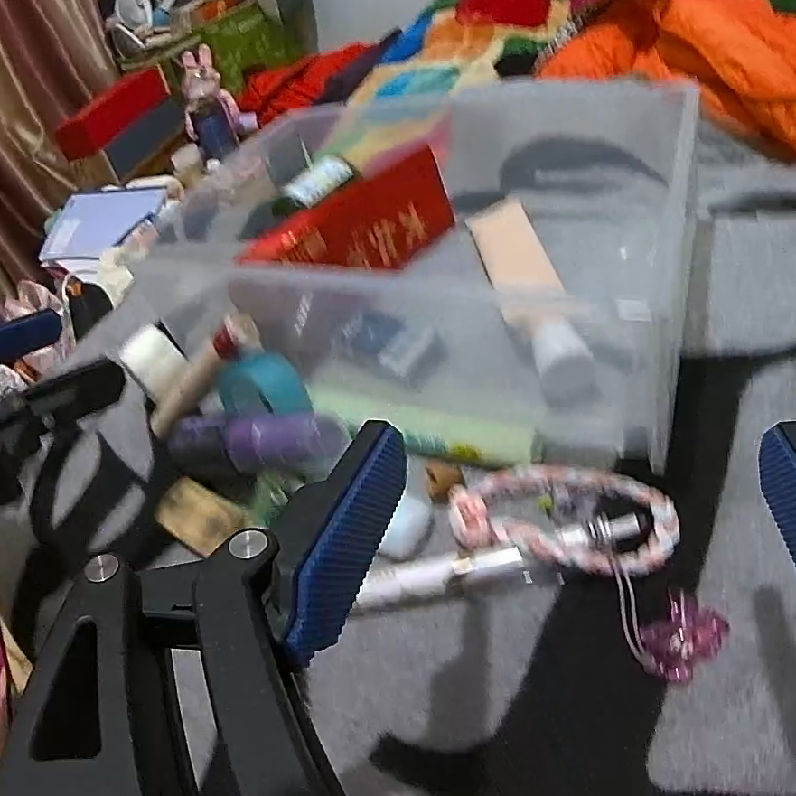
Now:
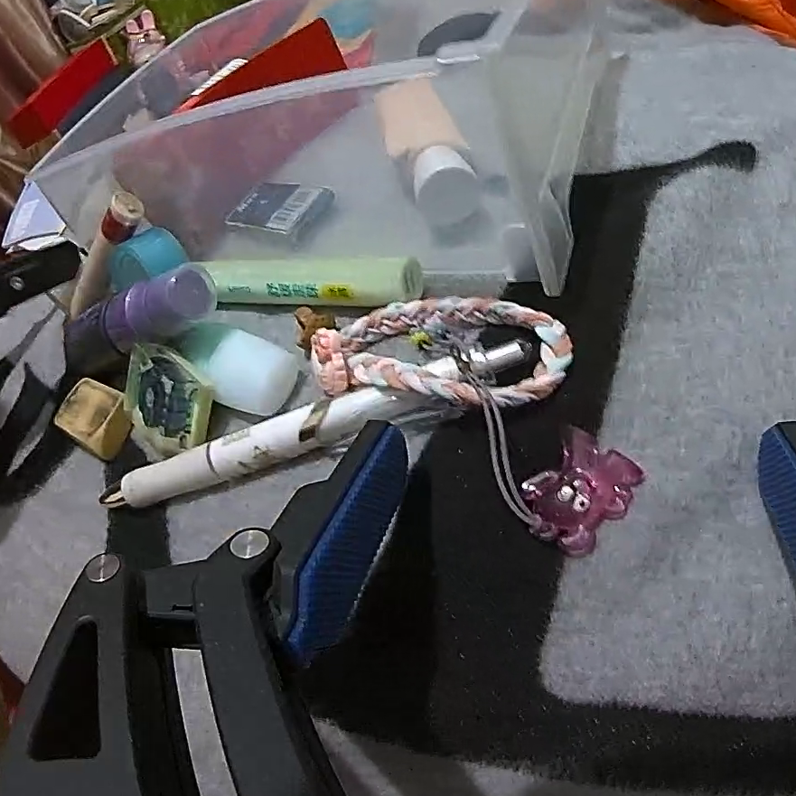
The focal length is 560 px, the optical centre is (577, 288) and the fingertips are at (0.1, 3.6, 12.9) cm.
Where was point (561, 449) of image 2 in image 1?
[670, 606]
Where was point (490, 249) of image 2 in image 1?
[601, 423]
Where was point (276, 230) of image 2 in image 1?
[390, 368]
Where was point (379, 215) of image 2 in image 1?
[493, 371]
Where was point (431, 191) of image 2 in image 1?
[555, 371]
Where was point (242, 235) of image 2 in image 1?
[351, 363]
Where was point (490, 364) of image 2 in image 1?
[614, 536]
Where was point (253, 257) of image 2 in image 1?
[369, 392]
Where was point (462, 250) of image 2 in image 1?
[573, 418]
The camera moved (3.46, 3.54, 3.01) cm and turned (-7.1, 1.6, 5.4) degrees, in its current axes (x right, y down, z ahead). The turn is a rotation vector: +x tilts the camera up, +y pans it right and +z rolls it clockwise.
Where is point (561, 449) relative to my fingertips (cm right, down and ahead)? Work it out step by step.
Match in image 1: (670, 606)
Lens distortion: too large to triangulate
Depth by eye ≈ 12.7 cm
Right of the camera ≈ -0.4 cm
Down from the camera ≈ 3.8 cm
Offset = (right, down, depth) - fingertips = (-0.4, 3.8, 12.7) - (0.1, 3.6, 12.9) = (-0.5, 0.2, -0.2) cm
Between the fingers? yes
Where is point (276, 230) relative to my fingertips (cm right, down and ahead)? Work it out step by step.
Match in image 1: (390, 368)
Lens distortion: too large to triangulate
Depth by eye ≈ 16.7 cm
Right of the camera ≈ -10.0 cm
Down from the camera ≈ -1.9 cm
Offset = (right, down, depth) - fingertips = (-10.0, -1.9, 16.7) - (0.1, 3.6, 12.9) = (-10.1, -5.5, 3.8) cm
Between the fingers? no
